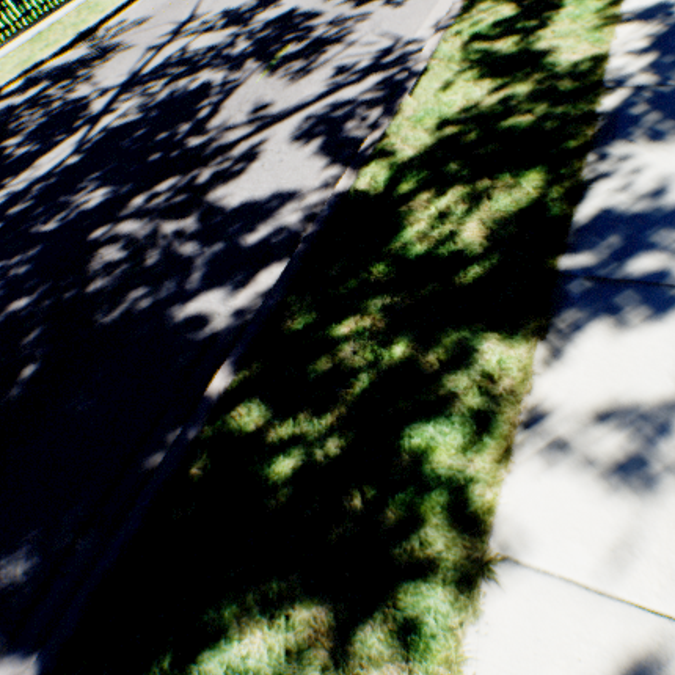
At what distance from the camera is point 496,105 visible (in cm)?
445

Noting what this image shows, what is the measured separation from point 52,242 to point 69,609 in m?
4.18

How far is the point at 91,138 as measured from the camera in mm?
7387

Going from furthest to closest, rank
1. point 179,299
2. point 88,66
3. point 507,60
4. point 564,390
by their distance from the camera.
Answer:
point 88,66, point 507,60, point 179,299, point 564,390

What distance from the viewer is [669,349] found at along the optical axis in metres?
2.60

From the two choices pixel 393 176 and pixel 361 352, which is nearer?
pixel 361 352

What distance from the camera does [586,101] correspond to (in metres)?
4.05

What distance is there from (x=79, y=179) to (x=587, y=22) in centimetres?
631

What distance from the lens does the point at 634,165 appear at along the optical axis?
11.3 feet

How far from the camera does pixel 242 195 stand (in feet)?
17.1

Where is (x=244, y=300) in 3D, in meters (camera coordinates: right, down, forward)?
(-0.75, -0.33, 4.24)

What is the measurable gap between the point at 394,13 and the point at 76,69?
21.2ft

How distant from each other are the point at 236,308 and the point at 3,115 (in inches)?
320

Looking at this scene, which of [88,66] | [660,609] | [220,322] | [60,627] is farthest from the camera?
[88,66]

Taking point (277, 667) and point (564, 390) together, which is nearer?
point (277, 667)

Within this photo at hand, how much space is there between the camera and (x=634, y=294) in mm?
2859

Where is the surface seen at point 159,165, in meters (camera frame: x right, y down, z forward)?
(-2.12, -2.11, 6.21)

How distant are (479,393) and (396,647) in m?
1.30

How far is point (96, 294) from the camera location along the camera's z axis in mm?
5001

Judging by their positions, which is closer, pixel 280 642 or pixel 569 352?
pixel 280 642

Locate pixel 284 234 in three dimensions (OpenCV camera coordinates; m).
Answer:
(-0.46, -0.96, 4.58)

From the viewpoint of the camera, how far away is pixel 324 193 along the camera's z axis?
4.76 metres

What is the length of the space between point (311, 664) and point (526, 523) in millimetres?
1173
